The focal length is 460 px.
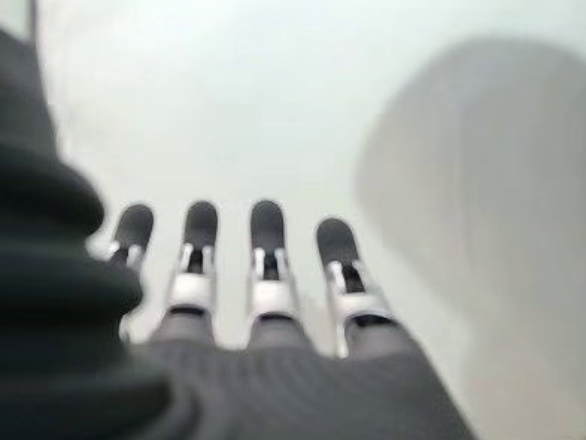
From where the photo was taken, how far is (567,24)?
326 millimetres

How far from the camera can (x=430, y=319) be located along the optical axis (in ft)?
1.202

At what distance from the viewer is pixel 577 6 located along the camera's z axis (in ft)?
1.066

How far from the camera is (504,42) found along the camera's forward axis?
33.7 centimetres

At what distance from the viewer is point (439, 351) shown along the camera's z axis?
0.368 metres

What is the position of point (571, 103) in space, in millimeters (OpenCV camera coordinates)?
(172, -77, 331)

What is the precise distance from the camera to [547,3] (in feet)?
1.081

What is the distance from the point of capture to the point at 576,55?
1.069ft

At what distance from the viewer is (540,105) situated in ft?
1.096

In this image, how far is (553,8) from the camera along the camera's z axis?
1.078 feet
